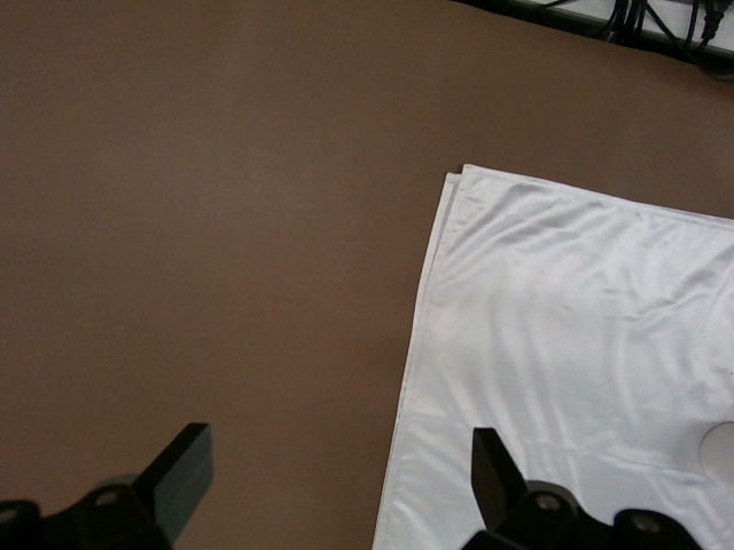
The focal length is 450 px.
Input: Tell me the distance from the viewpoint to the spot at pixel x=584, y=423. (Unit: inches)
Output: roughly 24.1 inches
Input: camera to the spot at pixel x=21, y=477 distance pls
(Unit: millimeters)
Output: roughly 601 millimeters
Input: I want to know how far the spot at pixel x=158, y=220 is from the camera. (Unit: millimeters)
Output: roughly 575 millimeters
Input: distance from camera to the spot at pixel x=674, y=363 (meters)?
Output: roughly 0.606 meters
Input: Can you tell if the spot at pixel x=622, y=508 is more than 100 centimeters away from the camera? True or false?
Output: false
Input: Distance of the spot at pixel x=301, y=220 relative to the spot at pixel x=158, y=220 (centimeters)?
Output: roughly 18.5 centimeters
